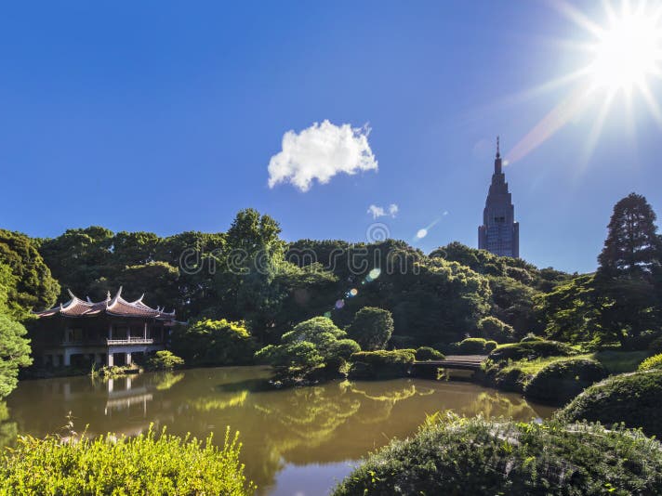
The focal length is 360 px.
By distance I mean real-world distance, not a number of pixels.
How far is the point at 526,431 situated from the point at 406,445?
1.13 meters

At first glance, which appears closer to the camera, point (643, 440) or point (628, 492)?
point (628, 492)

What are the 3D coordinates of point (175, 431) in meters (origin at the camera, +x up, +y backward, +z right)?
(-4.75, -9.26, -4.02)

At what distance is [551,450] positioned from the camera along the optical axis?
3.14 m

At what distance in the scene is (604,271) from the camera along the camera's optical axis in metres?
16.6

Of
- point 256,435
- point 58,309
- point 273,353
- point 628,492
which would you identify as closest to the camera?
point 628,492

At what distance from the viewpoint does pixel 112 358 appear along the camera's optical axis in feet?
72.4

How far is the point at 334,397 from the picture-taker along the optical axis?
13.9 meters

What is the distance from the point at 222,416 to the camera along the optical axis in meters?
10.7

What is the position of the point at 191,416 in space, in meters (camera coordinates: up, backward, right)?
(-5.07, -10.78, -4.18)

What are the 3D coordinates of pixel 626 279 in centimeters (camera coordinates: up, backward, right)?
(-132, -1565, 1236)

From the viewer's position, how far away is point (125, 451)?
3574mm

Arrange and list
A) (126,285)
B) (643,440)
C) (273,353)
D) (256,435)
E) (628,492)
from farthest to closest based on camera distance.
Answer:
(126,285) > (273,353) > (256,435) > (643,440) > (628,492)

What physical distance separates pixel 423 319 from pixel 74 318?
22.7m

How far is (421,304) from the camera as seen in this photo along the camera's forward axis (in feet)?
88.0

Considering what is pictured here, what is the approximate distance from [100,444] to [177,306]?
30.8 meters

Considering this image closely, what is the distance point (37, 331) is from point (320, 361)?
17.5 meters

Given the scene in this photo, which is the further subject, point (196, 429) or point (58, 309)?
point (58, 309)

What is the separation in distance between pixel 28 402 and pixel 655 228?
2661 cm

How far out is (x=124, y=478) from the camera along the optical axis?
123 inches

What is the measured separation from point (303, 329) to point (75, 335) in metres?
15.5

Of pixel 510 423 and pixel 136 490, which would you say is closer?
pixel 136 490

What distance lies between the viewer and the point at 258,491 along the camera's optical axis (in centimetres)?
593
